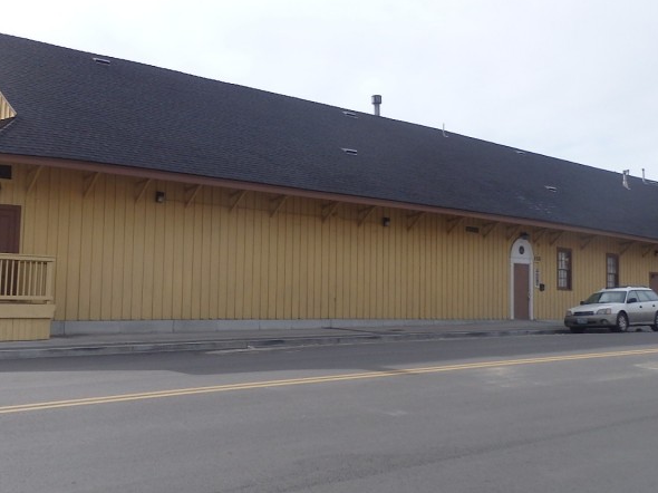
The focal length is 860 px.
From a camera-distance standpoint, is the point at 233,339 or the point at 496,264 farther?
the point at 496,264

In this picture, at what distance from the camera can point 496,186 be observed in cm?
3086

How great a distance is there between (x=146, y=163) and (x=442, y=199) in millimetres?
10804

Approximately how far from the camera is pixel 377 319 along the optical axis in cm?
2556

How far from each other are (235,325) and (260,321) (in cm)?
89

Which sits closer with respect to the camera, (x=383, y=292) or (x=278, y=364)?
(x=278, y=364)

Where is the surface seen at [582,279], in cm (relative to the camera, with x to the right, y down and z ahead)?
(969, 123, 3404)

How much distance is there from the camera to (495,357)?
15969 millimetres

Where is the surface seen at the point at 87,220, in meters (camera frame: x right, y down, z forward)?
(-5.43, -0.58, 18.88)

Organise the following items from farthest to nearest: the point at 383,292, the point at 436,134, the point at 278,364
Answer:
1. the point at 436,134
2. the point at 383,292
3. the point at 278,364

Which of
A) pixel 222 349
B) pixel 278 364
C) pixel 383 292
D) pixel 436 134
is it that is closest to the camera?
pixel 278 364

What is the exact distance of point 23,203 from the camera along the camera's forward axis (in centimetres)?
1795

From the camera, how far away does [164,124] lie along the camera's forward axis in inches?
837

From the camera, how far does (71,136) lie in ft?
59.0

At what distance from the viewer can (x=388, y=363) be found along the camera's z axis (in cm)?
1460

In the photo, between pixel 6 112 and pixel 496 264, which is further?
pixel 496 264

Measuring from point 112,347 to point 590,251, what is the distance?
918 inches

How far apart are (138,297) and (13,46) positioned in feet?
24.7

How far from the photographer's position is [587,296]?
112ft

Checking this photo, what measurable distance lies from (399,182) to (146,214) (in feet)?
29.4

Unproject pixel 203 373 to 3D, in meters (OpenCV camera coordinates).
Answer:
(-1.85, 1.86, 12.59)

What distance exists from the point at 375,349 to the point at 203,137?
7598 millimetres

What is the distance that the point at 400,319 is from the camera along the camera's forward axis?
26.2 metres
